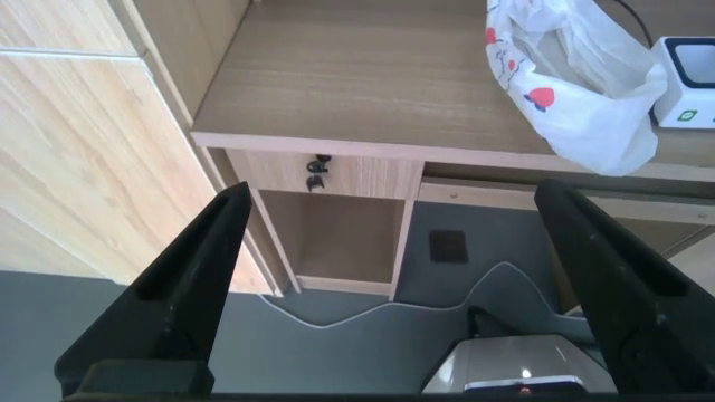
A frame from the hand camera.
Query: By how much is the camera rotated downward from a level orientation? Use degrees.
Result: 56 deg
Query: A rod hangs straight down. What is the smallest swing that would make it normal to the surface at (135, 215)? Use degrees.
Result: 89 deg
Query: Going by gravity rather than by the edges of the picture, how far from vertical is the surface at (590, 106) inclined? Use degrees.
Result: 29 deg
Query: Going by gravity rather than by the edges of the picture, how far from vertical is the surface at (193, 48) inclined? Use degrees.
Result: 1 deg
